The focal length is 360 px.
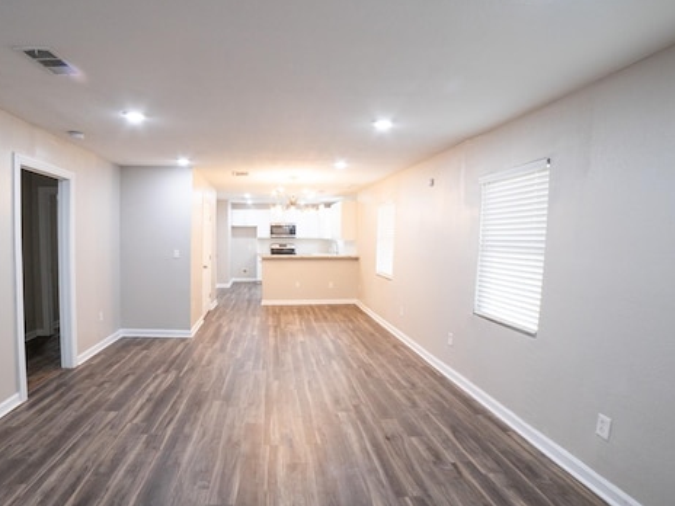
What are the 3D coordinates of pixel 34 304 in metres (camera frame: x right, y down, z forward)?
(-4.38, 0.74, 4.58)

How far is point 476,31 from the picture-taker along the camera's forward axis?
184cm

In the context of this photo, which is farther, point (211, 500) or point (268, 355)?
point (268, 355)

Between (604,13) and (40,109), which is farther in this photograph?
(40,109)

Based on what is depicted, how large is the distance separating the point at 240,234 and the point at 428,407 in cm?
875

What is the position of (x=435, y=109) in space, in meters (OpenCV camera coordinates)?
(0.71, -1.07, 2.88)

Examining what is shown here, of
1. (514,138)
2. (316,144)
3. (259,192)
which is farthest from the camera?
(259,192)

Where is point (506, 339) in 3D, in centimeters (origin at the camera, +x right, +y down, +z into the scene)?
(134, 72, 309)

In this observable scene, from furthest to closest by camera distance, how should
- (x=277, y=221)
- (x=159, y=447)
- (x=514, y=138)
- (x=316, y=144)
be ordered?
(x=277, y=221) > (x=316, y=144) > (x=514, y=138) > (x=159, y=447)

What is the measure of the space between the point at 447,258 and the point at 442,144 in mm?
1202

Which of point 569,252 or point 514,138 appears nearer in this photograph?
point 569,252

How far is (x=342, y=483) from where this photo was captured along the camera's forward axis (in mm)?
2088

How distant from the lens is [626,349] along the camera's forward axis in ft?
7.07

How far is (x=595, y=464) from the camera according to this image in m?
2.27

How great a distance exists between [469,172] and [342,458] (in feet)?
9.42

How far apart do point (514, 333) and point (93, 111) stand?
12.3 feet

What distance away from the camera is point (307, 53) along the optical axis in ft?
6.41

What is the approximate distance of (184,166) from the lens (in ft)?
15.7

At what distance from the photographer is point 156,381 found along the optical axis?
11.0 feet

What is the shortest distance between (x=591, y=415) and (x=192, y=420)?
8.87 ft

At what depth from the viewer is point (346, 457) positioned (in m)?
2.36

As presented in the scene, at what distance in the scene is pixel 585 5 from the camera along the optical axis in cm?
169

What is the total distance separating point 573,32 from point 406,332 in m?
3.90
